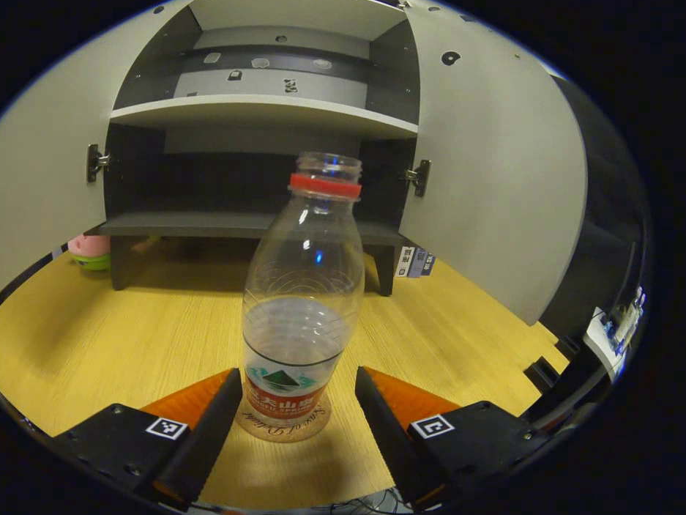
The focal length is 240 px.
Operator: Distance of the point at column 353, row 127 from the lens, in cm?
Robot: 34.4 centimetres
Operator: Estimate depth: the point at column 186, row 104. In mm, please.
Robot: 180 millimetres
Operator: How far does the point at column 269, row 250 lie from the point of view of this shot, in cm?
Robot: 9.1 centimetres
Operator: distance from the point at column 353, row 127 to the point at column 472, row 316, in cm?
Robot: 44.0 centimetres
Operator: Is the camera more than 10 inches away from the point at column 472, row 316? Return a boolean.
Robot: true
